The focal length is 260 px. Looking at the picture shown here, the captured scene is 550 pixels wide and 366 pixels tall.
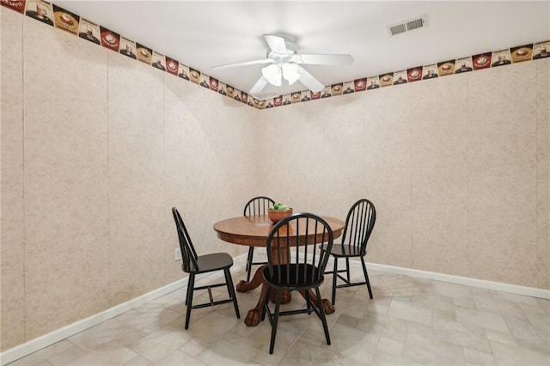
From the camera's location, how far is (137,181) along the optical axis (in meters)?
2.45

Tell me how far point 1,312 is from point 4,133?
3.77ft

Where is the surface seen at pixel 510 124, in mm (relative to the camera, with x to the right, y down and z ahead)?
(2410, -601, 2613)

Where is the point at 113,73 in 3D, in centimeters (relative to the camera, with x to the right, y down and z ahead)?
(-143, -97, 226)

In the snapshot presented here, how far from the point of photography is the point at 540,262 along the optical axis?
99.2 inches

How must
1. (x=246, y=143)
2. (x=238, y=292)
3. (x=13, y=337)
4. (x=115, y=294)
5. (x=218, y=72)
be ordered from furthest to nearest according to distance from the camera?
(x=246, y=143) → (x=218, y=72) → (x=238, y=292) → (x=115, y=294) → (x=13, y=337)

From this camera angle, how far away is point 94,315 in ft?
6.89

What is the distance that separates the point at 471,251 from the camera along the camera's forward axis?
2.81 m

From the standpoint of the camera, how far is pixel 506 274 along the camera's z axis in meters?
2.65

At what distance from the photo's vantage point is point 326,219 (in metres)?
2.62

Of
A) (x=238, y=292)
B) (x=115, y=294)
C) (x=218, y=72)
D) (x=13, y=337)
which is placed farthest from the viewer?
(x=218, y=72)

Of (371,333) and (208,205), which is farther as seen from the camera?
(208,205)

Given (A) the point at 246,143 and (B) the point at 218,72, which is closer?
(B) the point at 218,72

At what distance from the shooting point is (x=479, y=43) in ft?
8.22

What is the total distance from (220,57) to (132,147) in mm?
1315

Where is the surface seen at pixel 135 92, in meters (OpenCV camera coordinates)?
(-1.33, -0.86, 2.43)

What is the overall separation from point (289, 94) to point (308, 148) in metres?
0.92

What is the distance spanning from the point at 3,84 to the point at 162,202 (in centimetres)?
145

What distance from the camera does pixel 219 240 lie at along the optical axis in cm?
337

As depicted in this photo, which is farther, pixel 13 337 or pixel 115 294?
pixel 115 294

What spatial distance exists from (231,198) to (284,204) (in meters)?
0.87

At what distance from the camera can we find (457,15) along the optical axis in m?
2.06

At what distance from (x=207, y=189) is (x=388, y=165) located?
2.31 meters
